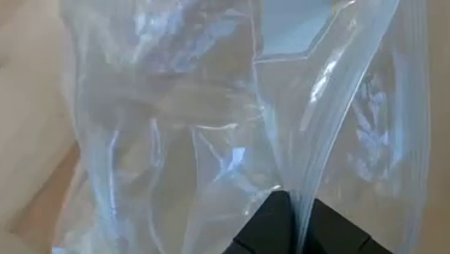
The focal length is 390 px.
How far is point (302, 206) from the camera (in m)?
0.091
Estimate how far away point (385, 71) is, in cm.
22.6
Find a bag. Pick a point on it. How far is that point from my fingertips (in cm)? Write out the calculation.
Where the fingertips would meet: pixel (283, 207), depth ≈ 11.0 cm
Bag: pixel (249, 34), depth ≈ 24.3 cm
Ahead = object depth - fingertip depth = 24.3 - 11.0 = 13.3 cm
Right of the fingertips ≈ -0.9 cm
Down from the fingertips ≈ -8.4 cm
Total distance = √(ahead² + right² + down²) = √(13.3² + (-0.9)² + (-8.4)²) = 15.8 cm
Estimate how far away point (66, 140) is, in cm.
22.7
